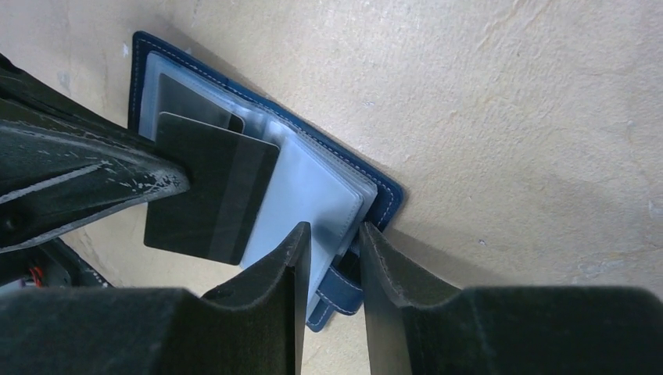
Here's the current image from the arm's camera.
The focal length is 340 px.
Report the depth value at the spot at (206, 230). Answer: 18.1 centimetres
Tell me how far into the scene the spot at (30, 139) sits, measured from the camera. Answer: 12.7 centimetres
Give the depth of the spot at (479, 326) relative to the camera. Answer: 3.2 centimetres
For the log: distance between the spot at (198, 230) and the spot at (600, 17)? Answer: 18.6 centimetres
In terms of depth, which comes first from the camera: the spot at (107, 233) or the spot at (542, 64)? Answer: the spot at (542, 64)
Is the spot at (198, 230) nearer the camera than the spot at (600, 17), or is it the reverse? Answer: the spot at (600, 17)
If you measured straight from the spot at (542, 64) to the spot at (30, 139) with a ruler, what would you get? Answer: 18.4 centimetres
